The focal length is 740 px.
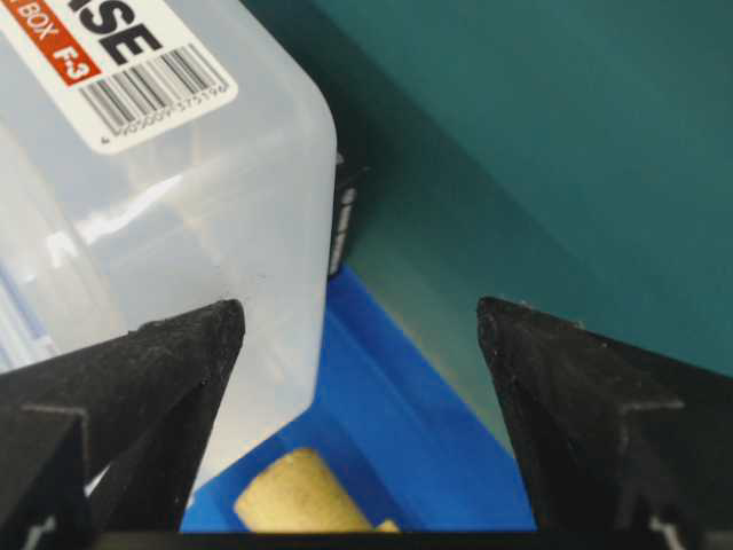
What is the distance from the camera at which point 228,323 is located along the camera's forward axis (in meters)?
0.15

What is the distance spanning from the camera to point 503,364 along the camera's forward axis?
0.14m

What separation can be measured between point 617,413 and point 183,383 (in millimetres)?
70

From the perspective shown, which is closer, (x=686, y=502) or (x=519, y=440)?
(x=686, y=502)

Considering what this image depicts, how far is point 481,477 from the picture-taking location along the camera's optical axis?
364 millimetres

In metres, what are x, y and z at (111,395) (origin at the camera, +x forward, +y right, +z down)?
(0.097, -0.033, 0.014)

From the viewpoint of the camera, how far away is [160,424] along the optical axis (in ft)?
0.42

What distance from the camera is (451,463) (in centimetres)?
36.7

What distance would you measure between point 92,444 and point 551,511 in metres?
0.07

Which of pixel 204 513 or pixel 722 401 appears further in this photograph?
pixel 204 513

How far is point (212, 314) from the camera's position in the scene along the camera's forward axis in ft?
0.46

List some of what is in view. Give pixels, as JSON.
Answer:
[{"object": "barcode sticker", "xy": [126, 57]}]

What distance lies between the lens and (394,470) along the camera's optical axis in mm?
364

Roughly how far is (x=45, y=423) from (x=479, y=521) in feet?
0.98

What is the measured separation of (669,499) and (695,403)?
0.049 feet

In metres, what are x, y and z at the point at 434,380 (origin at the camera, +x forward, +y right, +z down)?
(0.392, 0.038, 0.050)

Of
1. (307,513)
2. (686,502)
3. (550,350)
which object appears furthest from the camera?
(307,513)

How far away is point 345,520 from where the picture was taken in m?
0.32
